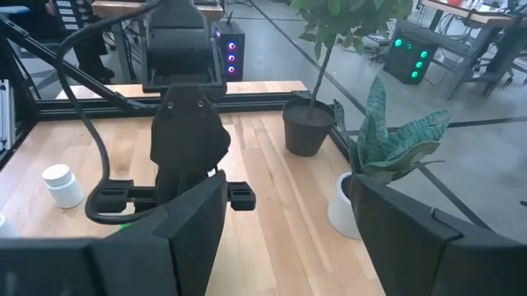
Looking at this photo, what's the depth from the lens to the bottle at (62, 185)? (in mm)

433

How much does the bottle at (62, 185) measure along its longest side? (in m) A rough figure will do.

0.08

